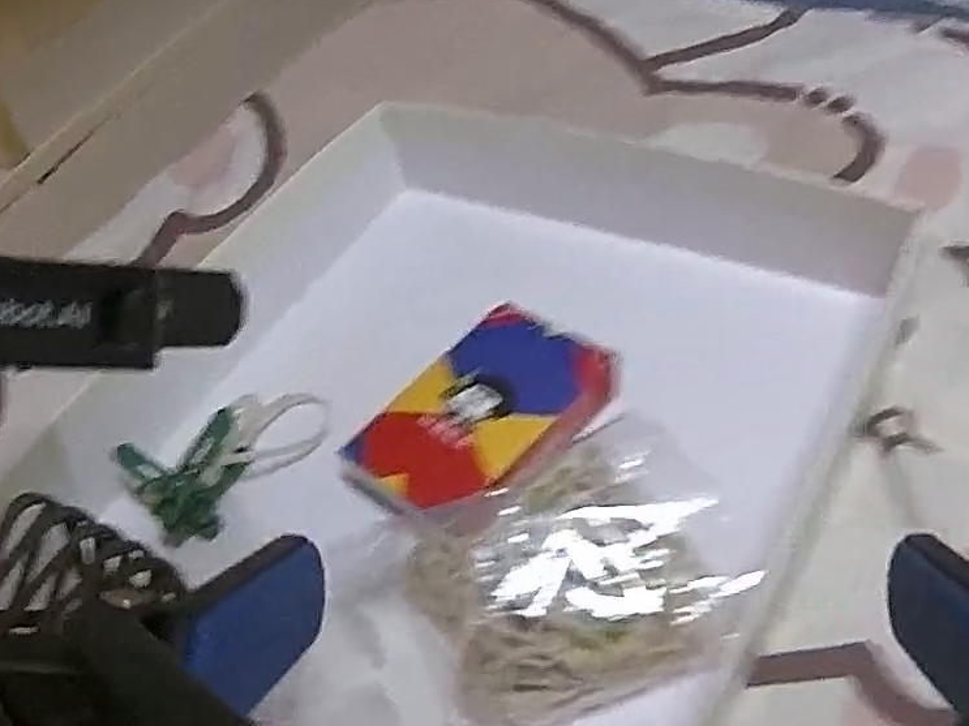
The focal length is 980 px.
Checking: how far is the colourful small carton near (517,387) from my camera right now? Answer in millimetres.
355 mm
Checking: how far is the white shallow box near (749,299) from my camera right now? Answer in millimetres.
398 mm
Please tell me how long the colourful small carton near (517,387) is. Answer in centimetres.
9.2 cm
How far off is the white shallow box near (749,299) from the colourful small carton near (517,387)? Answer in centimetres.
10.5 cm
